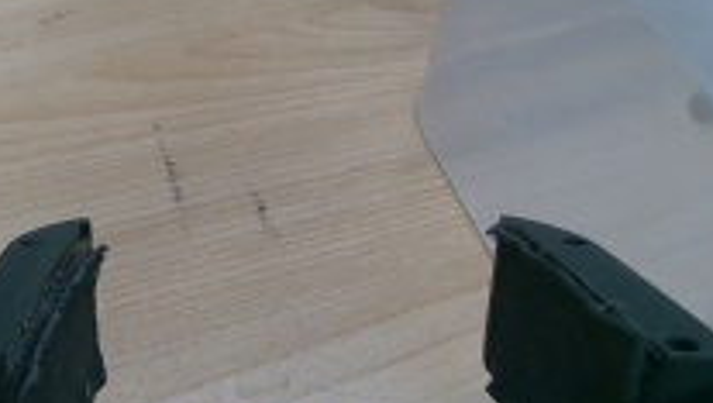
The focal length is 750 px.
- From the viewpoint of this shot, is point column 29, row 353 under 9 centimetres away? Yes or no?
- Yes
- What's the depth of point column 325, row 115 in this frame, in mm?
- The depth is 226 millimetres.
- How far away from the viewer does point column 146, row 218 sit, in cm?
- Depth: 19.9 centimetres.
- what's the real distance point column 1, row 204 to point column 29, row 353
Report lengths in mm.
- approx 140 millimetres
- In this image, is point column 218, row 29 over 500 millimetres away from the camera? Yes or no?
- No
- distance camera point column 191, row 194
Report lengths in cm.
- Maybe 20.5 centimetres.
